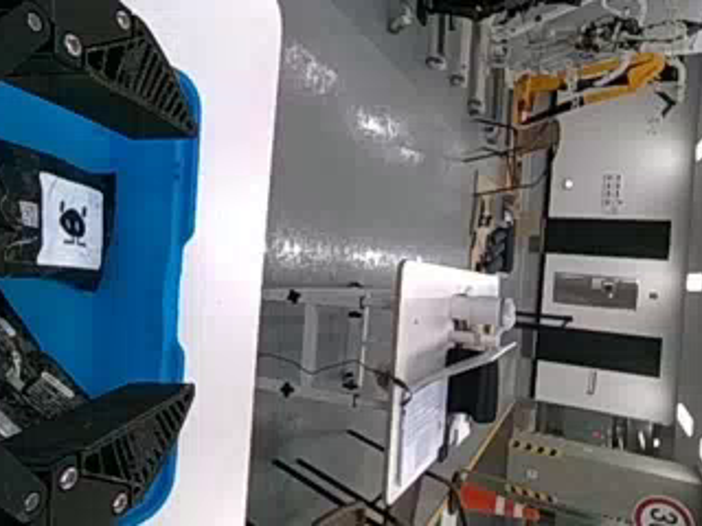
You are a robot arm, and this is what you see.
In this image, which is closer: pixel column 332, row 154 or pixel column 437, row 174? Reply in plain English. Of the two, pixel column 332, row 154 and pixel column 437, row 174, the one nearest the camera is pixel column 332, row 154.
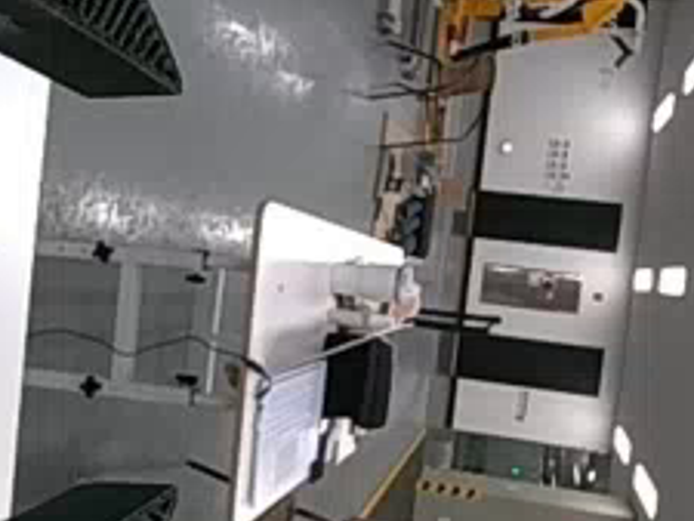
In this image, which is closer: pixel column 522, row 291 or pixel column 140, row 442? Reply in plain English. Of the two, pixel column 522, row 291 and pixel column 140, row 442, the one nearest the camera is pixel column 140, row 442.
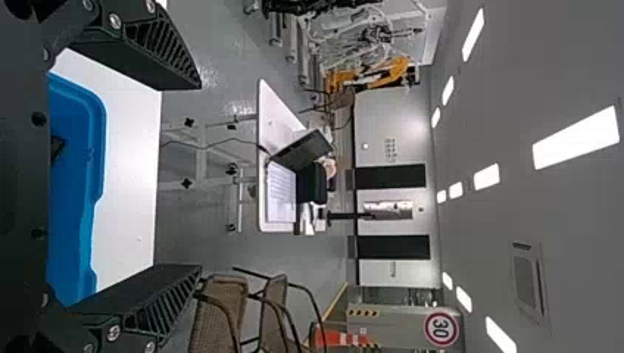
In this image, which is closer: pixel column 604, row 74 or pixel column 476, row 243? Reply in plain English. Of the two, pixel column 604, row 74 and pixel column 476, row 243, the one nearest the camera is pixel column 604, row 74.
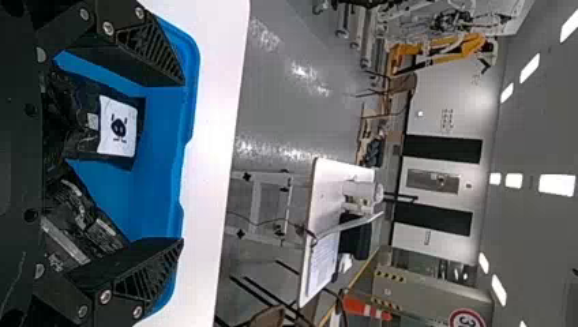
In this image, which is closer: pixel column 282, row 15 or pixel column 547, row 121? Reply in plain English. Of the two, pixel column 282, row 15 and pixel column 547, row 121, the one nearest the camera is pixel column 282, row 15.
